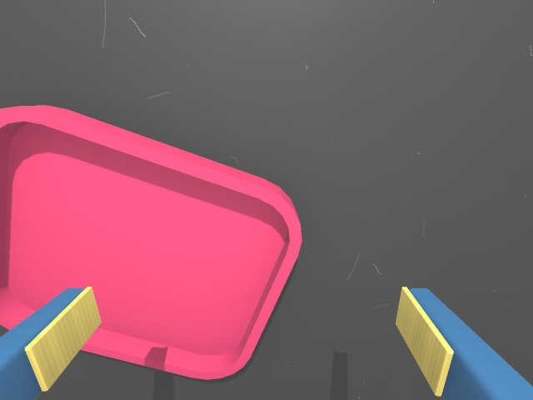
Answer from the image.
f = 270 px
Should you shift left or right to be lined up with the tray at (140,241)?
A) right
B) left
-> B
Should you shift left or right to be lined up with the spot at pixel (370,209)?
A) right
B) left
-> A
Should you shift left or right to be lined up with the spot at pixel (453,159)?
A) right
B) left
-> A
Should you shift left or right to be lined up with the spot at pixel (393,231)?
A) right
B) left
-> A
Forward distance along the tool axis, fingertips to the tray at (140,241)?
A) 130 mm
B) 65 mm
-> B
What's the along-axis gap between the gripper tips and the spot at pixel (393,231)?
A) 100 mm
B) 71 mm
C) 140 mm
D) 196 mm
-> B
